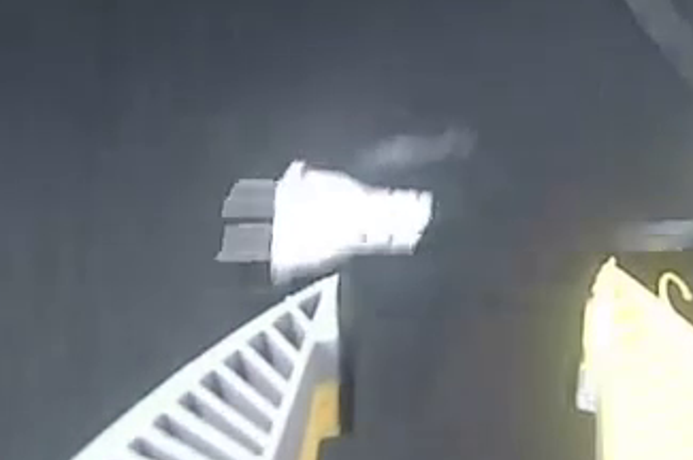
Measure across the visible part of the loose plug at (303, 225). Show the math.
Physical size ≈ 5.9 cm
Edges: (225, 207), (411, 251)
Size in pixels = √((411 - 225)² + (251 - 207)²) = 191 px
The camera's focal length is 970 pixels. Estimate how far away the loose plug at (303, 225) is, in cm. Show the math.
Distance = focal length · physical size / size in pixels = 970 · 5.9 / 191 = 30.0 cm
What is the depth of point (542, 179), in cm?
28.8
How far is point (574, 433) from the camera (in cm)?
24.6
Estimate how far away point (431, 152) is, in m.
0.296
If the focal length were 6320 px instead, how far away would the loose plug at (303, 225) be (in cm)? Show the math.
Distance = focal length · physical size / size in pixels = 6320 · 5.9 / 191 = 195.2 cm
